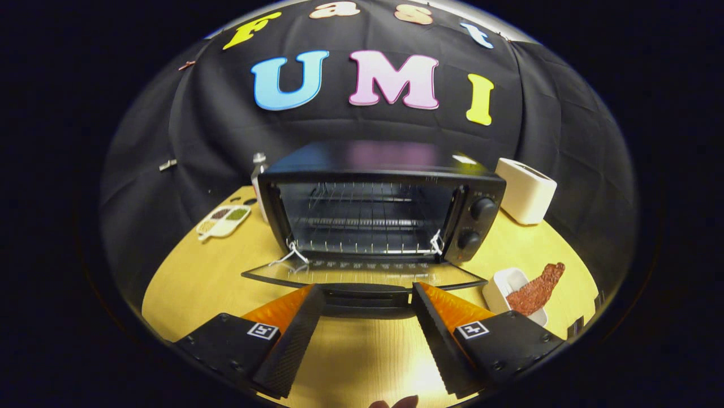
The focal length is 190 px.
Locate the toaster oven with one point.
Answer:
[385, 204]

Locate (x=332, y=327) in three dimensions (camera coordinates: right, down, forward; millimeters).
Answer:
(-48, 183, 204)

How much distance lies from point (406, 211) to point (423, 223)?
0.170 ft

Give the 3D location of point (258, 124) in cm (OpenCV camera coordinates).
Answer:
(-43.0, -39.6, 56.4)

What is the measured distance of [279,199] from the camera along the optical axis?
0.746 ft

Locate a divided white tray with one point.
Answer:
[222,220]

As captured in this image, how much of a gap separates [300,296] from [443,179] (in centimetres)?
19.9

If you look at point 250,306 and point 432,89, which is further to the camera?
point 432,89

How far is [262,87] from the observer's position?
1.543 ft

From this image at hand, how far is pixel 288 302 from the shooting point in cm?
10.4

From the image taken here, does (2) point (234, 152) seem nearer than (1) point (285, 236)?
No

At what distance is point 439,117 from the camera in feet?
2.007

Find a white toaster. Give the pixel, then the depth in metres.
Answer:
(525, 190), 0.359 metres

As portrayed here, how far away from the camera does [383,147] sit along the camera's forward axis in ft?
1.035

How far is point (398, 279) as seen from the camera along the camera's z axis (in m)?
0.272

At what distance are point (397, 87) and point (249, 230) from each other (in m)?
0.725

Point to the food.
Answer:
(534, 292)

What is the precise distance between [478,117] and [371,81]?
0.488 m

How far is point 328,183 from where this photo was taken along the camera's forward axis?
213mm

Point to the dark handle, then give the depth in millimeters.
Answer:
[366,292], 146 millimeters

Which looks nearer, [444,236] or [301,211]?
[444,236]

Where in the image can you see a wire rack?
(362, 243)

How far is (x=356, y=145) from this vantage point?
334mm
